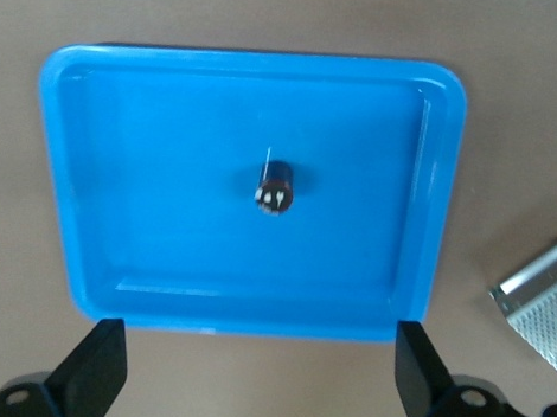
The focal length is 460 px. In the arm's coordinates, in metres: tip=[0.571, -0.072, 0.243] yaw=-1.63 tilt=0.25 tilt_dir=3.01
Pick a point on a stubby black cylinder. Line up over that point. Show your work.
Stubby black cylinder: at (276, 188)
Spot straight below the gripper: (281, 147)
Gap right in the image: about -0.003 m
Gap up in the image: about -0.021 m
Image right, in the arm's axes = (cos(yaw), sin(yaw)) = (cos(-1.63), sin(-1.63)) = (-0.059, -0.998)
Image up, in the arm's axes = (-sin(yaw), cos(yaw)) = (0.998, -0.059)
Move = gap right * image right + gap up * image up = -0.003 * (-0.059, -0.998) + (-0.021) * (0.998, -0.059) = (-0.021, 0.004) m
New position = tip + move = (0.571, -0.072) + (-0.021, 0.004) = (0.550, -0.068) m
Distance to move = sqrt((-0.021)^2 + 0.004^2) = 0.021 m
Lined up already (within 0.02 m)? 0.021 >= 0.02, so no
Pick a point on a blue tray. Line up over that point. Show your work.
Blue tray: at (439, 191)
Spot straight below the gripper: (281, 147)
Gap right in the image: about 0.132 m
Gap up in the image: about -0.033 m
Image right, in the arm's axes = (cos(yaw), sin(yaw)) = (cos(-1.63), sin(-1.63)) = (-0.059, -0.998)
Image up, in the arm's axes = (-sin(yaw), cos(yaw)) = (0.998, -0.059)
Move = gap right * image right + gap up * image up = 0.132 * (-0.059, -0.998) + (-0.033) * (0.998, -0.059) = (-0.041, -0.130) m
New position = tip + move = (0.571, -0.072) + (-0.041, -0.130) = (0.530, -0.202) m
Distance to move = sqrt((-0.041)^2 + (-0.130)^2) = 0.136 m
Lined up already (within 0.02 m)? 0.136 >= 0.02, so no
